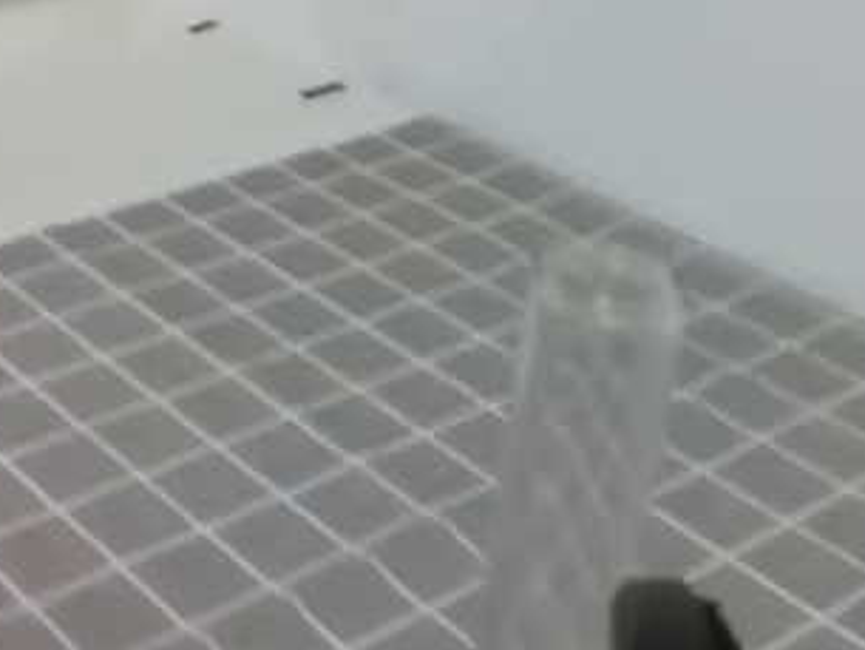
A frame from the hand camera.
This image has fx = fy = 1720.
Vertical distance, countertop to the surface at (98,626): 0.000 metres.
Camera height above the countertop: 0.404 metres.
